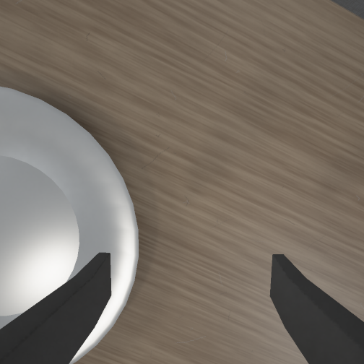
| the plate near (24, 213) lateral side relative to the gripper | left |
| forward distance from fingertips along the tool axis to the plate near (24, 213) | 6 centimetres |
